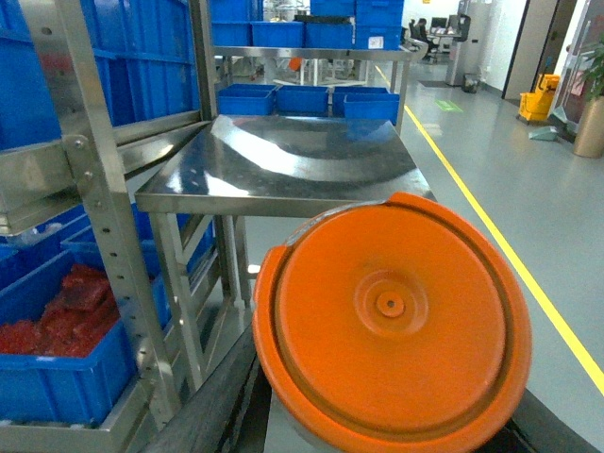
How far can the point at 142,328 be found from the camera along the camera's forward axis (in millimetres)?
745

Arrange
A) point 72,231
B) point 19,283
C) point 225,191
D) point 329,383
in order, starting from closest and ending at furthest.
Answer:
point 329,383 < point 225,191 < point 19,283 < point 72,231

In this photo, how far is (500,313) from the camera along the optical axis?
6.5 centimetres

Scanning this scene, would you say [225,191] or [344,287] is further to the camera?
[225,191]

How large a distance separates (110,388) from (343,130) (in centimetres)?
84.6

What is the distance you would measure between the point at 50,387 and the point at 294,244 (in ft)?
2.78

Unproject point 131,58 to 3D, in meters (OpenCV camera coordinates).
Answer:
(-0.397, -0.396, 0.842)

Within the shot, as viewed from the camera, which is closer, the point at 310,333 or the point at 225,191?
the point at 310,333

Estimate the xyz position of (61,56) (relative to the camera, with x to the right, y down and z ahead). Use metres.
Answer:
(-0.320, -0.233, 0.488)

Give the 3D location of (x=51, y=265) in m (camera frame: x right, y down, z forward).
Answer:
(-0.707, 0.083, 1.034)

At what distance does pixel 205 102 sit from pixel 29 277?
66.9 cm

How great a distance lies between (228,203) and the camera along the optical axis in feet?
2.24

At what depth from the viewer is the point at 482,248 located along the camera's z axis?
6.7 centimetres

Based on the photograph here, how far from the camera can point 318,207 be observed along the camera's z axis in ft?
2.26

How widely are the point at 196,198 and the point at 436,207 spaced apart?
0.65m

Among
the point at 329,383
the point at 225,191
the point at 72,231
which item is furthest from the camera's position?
the point at 72,231

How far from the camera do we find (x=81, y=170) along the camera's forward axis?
1.855ft

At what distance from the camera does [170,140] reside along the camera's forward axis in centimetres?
86.4

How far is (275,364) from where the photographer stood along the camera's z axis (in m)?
0.06

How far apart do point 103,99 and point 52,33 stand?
9.9 centimetres

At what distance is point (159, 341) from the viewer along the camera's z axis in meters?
0.80

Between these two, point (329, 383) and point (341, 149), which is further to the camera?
point (341, 149)

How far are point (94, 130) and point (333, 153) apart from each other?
1.701 feet
